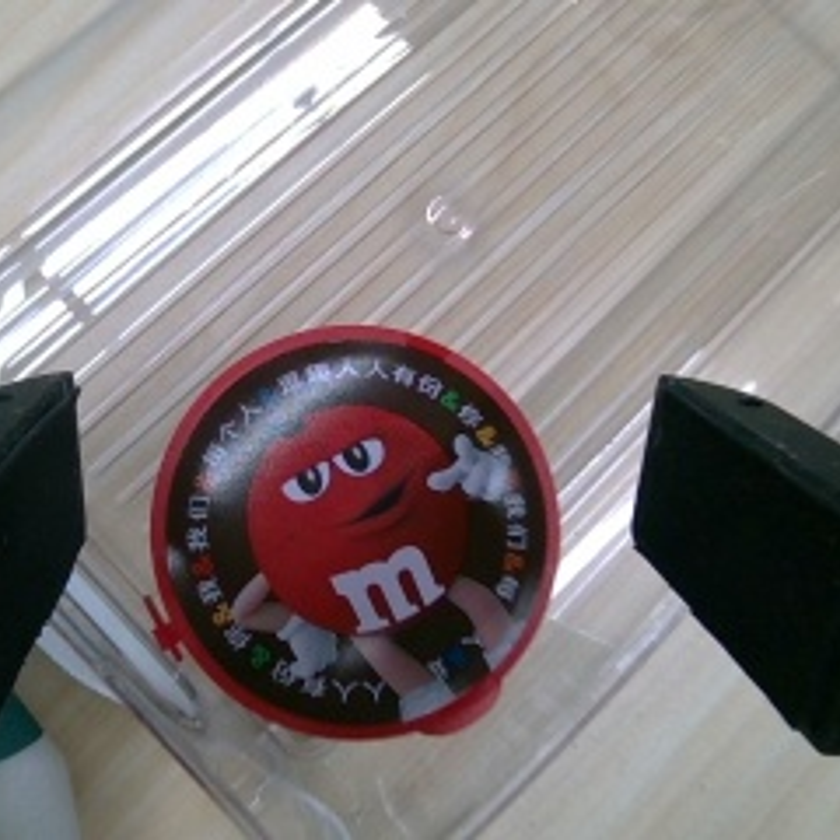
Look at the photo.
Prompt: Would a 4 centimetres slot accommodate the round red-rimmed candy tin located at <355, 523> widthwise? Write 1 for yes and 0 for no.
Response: 0

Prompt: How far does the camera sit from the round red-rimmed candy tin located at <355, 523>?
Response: 10.0 centimetres.

